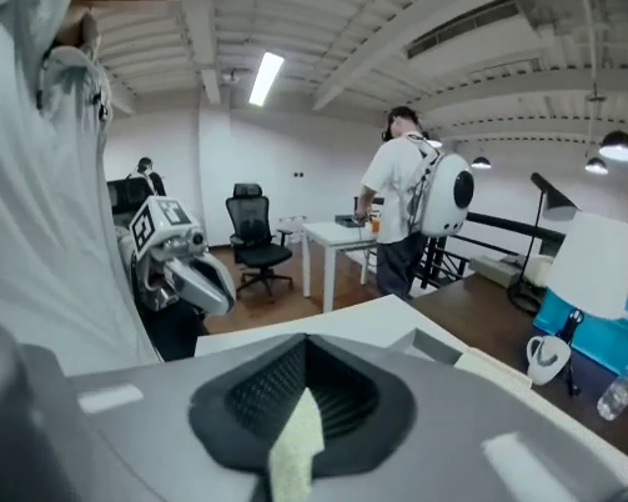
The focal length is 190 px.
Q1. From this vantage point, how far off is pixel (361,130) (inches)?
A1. It's about 181.0 inches away.

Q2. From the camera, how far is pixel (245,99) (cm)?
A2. It's about 339.0 centimetres away.

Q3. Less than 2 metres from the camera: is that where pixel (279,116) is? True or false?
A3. false

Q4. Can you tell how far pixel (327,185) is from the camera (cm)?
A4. Somewhere near 481.5 centimetres.

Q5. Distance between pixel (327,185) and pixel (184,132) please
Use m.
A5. About 3.658 metres, straight-line.

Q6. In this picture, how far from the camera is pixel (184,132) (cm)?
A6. Somewhere near 317.1 centimetres.

